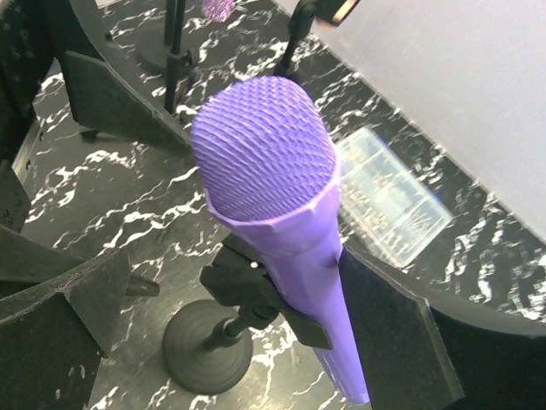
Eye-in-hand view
Q: how far to the black stand at (203, 327) from the fingertips
(Unit: inches)
A: Around 13.4 in to the black stand at (203, 327).
Q: how far to the plain purple microphone at (261, 143) from the fingertips
(Unit: inches)
A: Around 2.2 in to the plain purple microphone at (261, 143).
